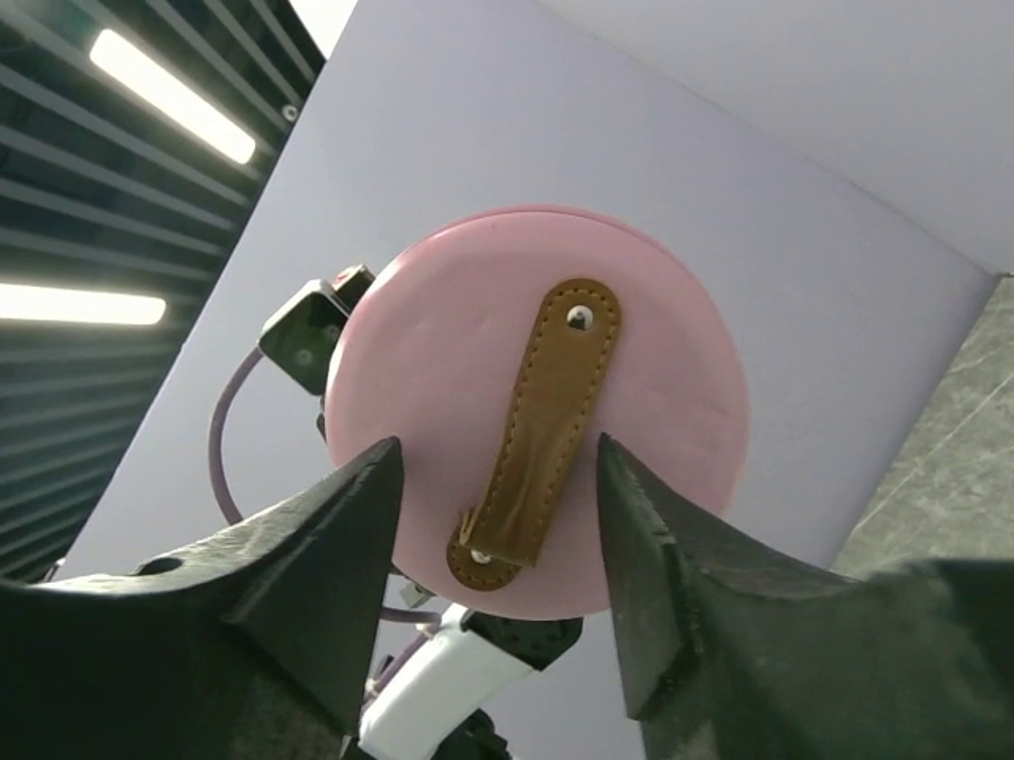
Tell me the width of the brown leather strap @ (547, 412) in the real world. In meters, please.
roughly 0.019 meters

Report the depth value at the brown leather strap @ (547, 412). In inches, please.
roughly 5.9 inches

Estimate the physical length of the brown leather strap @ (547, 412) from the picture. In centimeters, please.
roughly 8.6 centimeters

